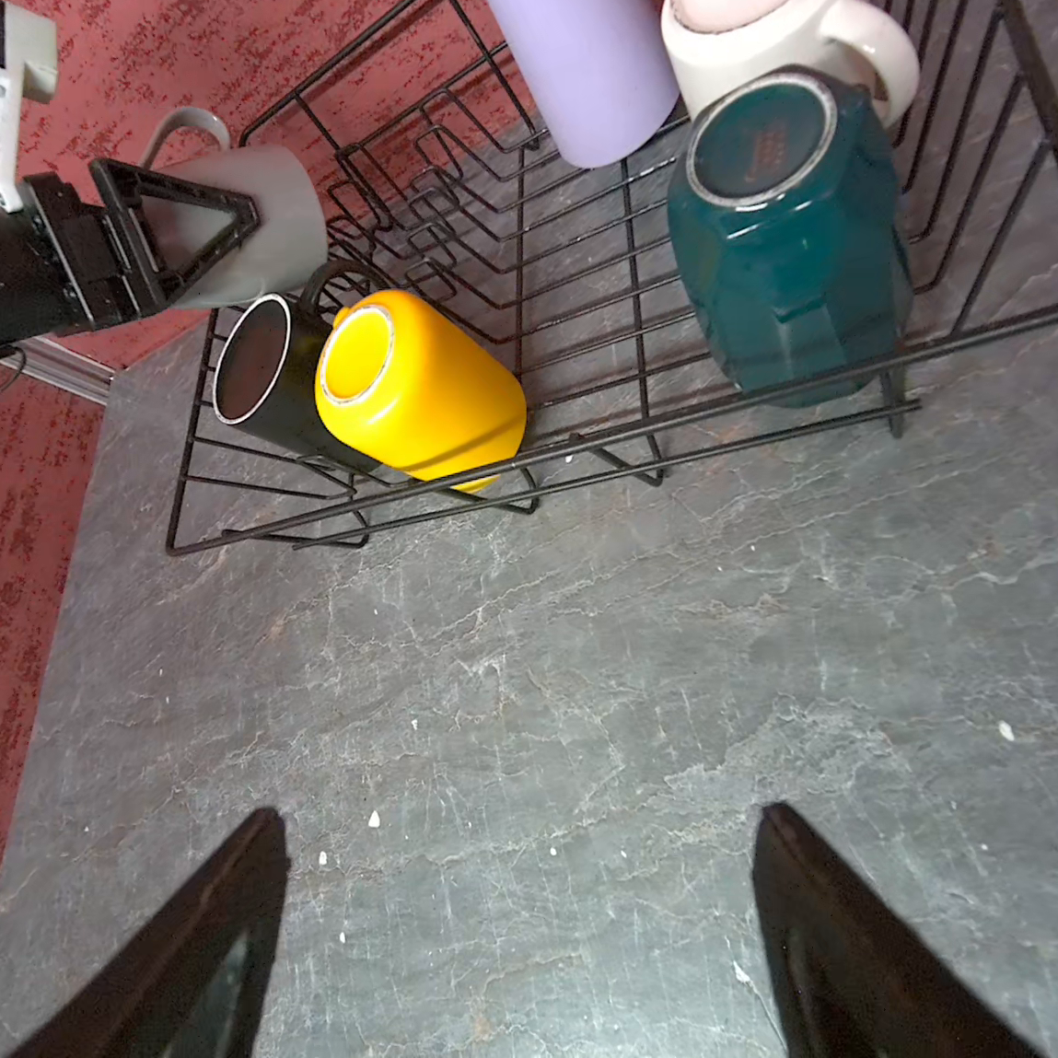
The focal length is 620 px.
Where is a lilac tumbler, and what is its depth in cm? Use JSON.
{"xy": [573, 8], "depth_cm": 31.5}
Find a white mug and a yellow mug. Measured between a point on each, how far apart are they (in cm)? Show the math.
White mug: at (757, 12), depth ≈ 25.6 cm
Yellow mug: at (420, 400), depth ≈ 30.3 cm
Offset across the image ≈ 20.5 cm
Depth offset = 30.3 − 25.6 = 4.7 cm
Distance = √(offset across the image² + depth offset²) = √(20.5² + 4.7²) = 21.0 cm
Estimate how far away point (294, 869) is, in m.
0.406
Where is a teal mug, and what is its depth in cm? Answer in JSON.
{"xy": [788, 189], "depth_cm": 19.3}
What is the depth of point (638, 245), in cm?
39.1
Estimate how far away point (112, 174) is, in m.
0.286
